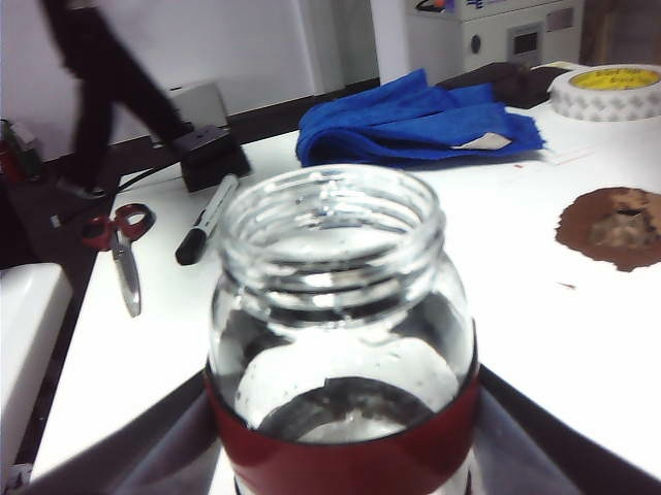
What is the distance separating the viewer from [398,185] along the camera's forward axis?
88mm

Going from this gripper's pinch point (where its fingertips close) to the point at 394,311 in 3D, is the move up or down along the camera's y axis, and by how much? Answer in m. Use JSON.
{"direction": "up", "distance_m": 0.027}

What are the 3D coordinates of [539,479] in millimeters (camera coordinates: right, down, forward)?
(29, 33, 67)

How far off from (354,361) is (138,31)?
3.25m

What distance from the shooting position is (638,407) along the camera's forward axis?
0.18 m

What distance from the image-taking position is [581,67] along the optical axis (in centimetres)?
55.0

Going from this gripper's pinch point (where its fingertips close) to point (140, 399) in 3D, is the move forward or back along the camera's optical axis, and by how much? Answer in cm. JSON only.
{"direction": "forward", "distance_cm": 14.4}

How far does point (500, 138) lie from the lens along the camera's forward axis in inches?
15.26

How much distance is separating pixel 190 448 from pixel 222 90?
329.9 cm

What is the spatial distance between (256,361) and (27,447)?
249 mm

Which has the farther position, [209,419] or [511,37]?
[511,37]

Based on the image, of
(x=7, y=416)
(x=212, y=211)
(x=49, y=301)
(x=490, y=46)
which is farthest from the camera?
(x=490, y=46)

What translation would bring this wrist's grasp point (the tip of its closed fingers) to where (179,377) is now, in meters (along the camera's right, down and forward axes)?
(-0.074, 0.032, 0.153)

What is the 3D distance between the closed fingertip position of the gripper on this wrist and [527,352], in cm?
15.5

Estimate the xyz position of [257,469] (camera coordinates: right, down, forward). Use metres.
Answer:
(-0.013, 0.037, 0.078)

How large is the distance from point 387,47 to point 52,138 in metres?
2.21

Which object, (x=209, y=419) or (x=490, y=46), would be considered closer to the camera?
(x=209, y=419)

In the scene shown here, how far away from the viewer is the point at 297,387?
73 millimetres

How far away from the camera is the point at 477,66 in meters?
1.49

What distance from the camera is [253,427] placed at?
7.6cm

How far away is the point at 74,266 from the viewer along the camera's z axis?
15.44 inches

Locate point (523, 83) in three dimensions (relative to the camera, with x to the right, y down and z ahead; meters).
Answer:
(0.209, -0.183, 0.527)

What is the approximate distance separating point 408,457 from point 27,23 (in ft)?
10.93

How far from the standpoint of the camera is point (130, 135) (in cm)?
312.6

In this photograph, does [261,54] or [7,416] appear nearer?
[7,416]

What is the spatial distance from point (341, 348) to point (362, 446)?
0.051ft

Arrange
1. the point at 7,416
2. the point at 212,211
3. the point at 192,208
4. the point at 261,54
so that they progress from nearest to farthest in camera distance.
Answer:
the point at 7,416
the point at 212,211
the point at 192,208
the point at 261,54
